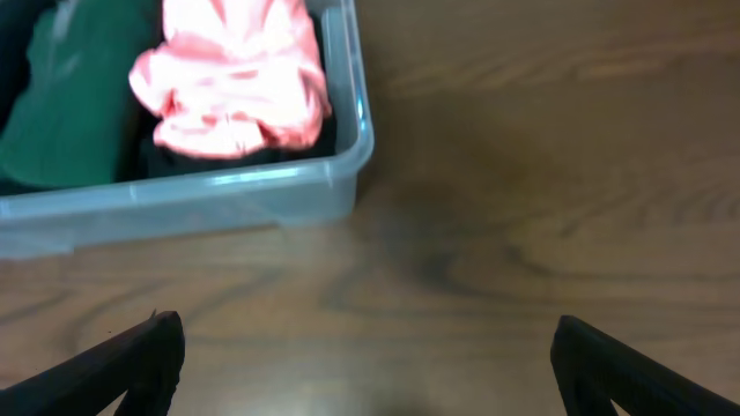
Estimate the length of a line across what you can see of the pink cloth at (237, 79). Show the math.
True size ≈ 13.7 cm
Edge pixels: (130, 79), (325, 79)
Size in the image = 325 - 130 = 195 px
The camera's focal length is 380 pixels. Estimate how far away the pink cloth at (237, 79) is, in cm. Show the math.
Depth = focal length · true size / size in the image = 380 · 13.7 / 195 = 26.7 cm
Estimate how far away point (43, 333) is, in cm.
33.3
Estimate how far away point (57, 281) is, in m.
0.351
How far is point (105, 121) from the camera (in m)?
0.255
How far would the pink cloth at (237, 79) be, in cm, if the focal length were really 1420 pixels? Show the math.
Depth = focal length · true size / size in the image = 1420 · 13.7 / 195 = 99.8 cm
